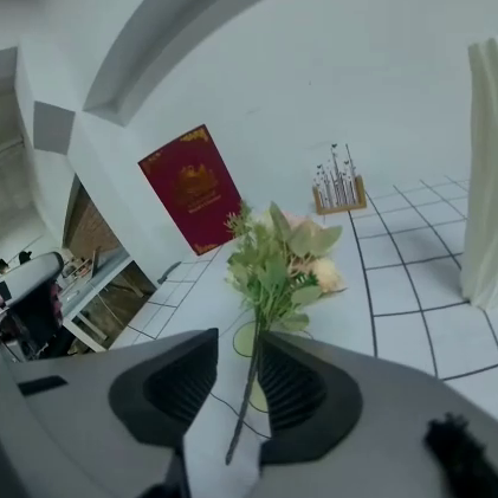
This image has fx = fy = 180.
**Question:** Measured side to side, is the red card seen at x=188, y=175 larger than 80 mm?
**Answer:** Yes.

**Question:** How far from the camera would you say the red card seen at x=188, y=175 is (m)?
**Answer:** 0.378 m.

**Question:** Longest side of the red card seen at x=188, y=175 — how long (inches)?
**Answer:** 10.5 in.

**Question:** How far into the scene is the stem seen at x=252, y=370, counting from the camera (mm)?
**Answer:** 156 mm.

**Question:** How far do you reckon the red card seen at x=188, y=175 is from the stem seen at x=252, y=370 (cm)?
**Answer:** 37.7 cm.

